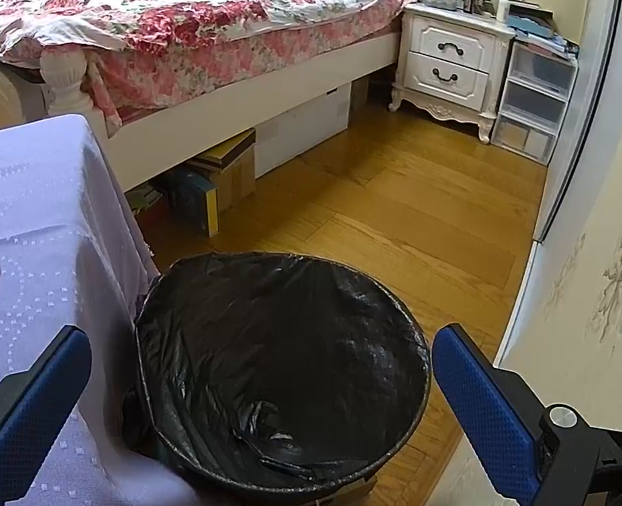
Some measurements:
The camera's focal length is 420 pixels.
Point to the black-lined trash bin.
(x=282, y=372)
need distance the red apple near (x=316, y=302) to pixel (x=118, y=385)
No red apple in view, so I can't say.
Tell me the distance from the camera to pixel (x=299, y=419).
around 16.5 inches
Okay, pixel (x=553, y=334) versus pixel (x=123, y=350): which one's closer to the camera?
pixel (x=123, y=350)
